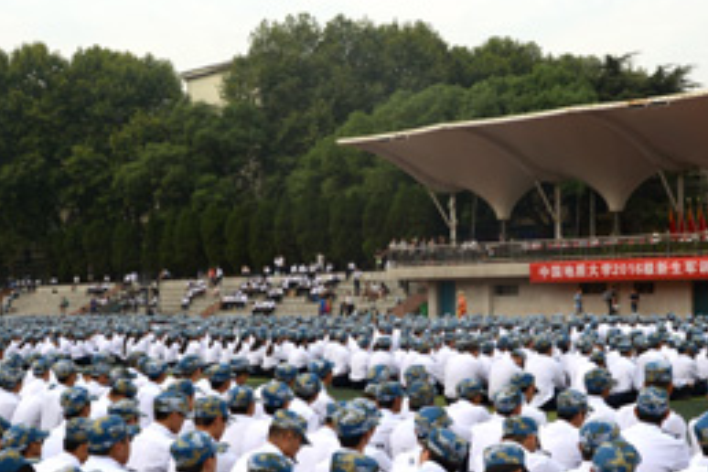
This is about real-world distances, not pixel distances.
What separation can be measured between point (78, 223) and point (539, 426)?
47.4 metres

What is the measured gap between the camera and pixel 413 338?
18185 millimetres

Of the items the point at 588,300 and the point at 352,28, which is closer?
the point at 588,300

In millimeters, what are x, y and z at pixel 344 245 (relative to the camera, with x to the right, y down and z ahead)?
(-361, 422, 43758)

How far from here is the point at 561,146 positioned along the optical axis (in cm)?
3642

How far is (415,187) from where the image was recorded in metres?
43.5

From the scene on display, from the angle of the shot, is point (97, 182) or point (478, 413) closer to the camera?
point (478, 413)

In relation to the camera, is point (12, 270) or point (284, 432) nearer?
point (284, 432)

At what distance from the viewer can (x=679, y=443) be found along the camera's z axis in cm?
735

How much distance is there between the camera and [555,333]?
16.6m

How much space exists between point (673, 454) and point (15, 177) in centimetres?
4659

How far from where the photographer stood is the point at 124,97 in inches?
2112

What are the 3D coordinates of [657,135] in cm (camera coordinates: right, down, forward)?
(934, -304, 3444)

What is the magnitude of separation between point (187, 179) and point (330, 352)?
104ft

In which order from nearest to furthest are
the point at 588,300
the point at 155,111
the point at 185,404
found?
1. the point at 185,404
2. the point at 588,300
3. the point at 155,111

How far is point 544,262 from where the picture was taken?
114 feet

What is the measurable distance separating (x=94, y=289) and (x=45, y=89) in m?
12.0

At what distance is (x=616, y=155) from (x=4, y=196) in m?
28.2

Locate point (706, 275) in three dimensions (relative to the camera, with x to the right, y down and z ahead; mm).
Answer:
(9894, 1123, 30904)

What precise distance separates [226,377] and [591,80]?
36204 millimetres

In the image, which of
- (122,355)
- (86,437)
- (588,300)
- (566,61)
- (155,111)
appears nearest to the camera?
(86,437)

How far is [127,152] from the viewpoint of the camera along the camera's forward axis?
51941 mm

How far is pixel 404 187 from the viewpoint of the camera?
43536mm
